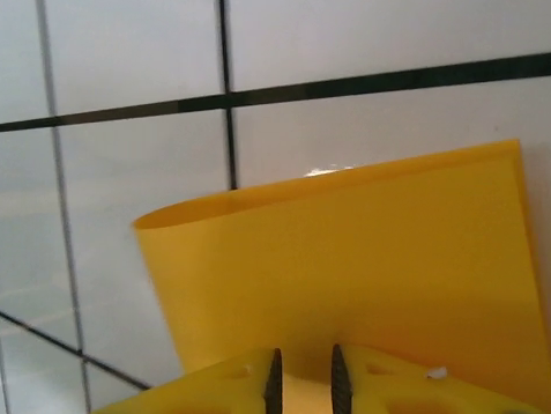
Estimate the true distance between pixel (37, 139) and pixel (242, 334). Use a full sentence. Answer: A string stretched from pixel (37, 139) to pixel (242, 334) would measure 13.2 centimetres.
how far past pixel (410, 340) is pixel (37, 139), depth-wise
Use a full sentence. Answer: Pixel (37, 139) is more remote from the camera than pixel (410, 340) by 10.1 centimetres.
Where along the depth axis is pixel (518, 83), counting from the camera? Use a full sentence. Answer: Along the camera's viewing axis, pixel (518, 83) is 7.7 centimetres out.
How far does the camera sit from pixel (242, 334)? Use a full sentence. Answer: Pixel (242, 334) has a depth from the camera of 12.8 centimetres.
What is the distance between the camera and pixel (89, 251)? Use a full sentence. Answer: The camera depth at pixel (89, 251) is 18.3 centimetres.
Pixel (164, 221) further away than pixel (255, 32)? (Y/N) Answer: Y
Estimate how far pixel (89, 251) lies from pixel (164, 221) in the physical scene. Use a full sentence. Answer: Pixel (89, 251) lies at a distance from pixel (164, 221) of about 5.9 centimetres.
